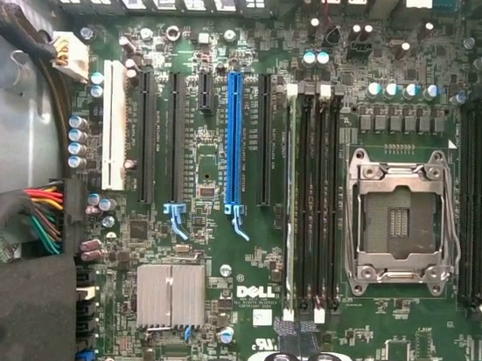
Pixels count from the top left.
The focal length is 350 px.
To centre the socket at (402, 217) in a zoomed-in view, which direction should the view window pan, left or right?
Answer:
right
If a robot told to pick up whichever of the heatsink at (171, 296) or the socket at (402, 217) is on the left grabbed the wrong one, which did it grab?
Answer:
the socket
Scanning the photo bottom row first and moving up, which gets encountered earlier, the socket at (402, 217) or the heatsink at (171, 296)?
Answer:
the heatsink
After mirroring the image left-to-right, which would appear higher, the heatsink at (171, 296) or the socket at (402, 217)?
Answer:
the socket
